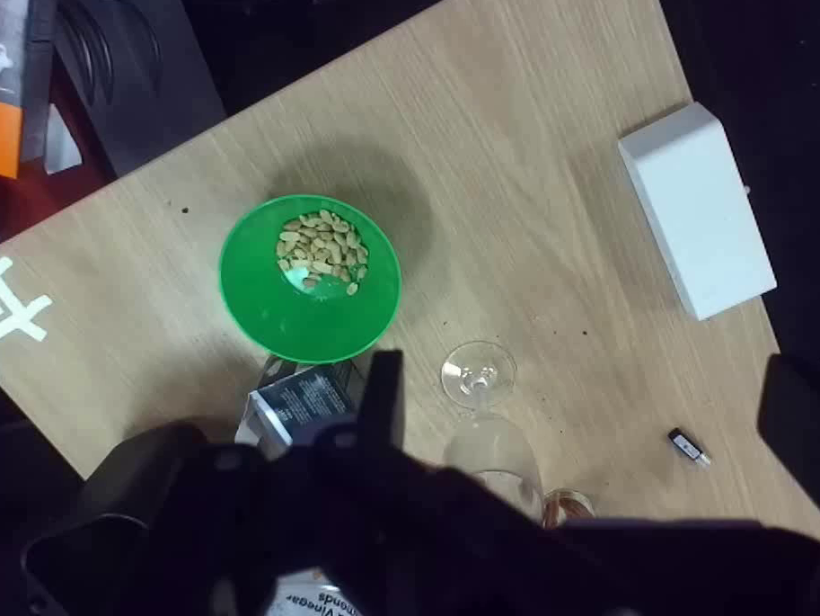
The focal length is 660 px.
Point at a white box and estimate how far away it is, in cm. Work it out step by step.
Pixel: (697, 211)
Edge pixels: (662, 117), (736, 304)
Apparent span = √((736 − 662)² + (304 − 117)²) = 201 px
Actual span ≈ 17.8 cm
Depth = focal length × actual span / apparent span = 660 × 17.8 / 201 = 58.4 cm
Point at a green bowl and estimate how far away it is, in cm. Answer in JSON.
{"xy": [295, 323], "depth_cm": 60.5}
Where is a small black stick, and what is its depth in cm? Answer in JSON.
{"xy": [685, 445], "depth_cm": 69.3}
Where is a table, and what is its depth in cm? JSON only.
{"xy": [502, 175], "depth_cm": 60.3}
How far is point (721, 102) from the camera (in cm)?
124.9
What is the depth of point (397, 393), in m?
0.135
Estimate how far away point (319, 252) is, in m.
0.606
